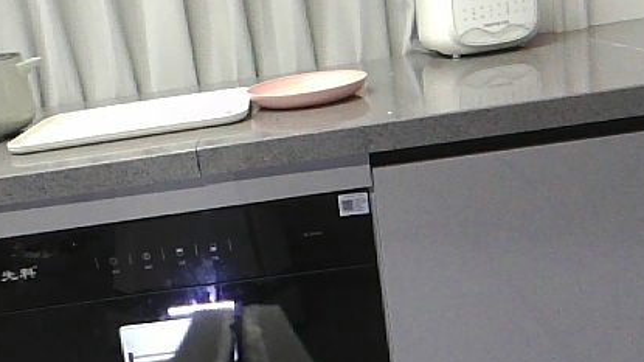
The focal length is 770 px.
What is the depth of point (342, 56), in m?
1.632
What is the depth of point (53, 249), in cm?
108.0
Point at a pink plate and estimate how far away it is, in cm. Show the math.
Pixel: (317, 93)
Endpoints: (250, 99), (364, 79)
Size in the image = sqrt((364 - 250)**2 + (99 - 79)**2) = 116 px
Real size ~ 18.0 cm
Depth = focal length * real size / size in the image = 770 * 18.0 / 116 = 119.5 cm
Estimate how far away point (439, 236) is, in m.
1.050
